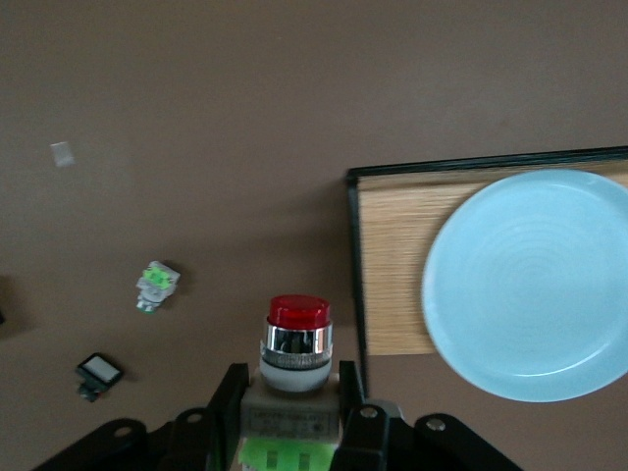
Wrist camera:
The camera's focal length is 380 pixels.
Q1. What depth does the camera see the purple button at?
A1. The camera can't see the purple button from here.

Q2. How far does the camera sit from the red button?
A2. 5.7 inches.

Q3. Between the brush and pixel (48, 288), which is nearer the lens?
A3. I don't see any brush in this image.

